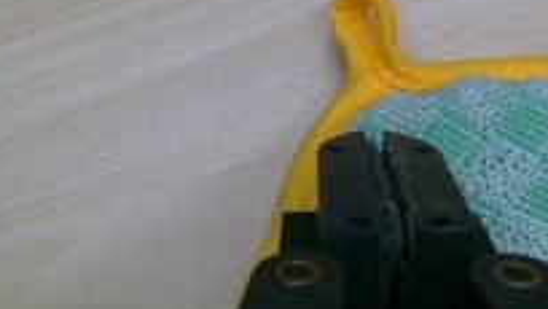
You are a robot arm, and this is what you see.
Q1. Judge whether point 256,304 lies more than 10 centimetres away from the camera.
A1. No.

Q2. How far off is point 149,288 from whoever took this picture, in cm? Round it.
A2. About 14 centimetres.

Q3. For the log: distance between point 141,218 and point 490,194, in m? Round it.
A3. About 0.08 metres.

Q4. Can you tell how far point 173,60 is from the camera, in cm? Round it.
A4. About 16 centimetres.

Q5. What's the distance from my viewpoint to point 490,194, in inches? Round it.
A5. About 4 inches.

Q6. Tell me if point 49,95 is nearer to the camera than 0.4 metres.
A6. Yes.

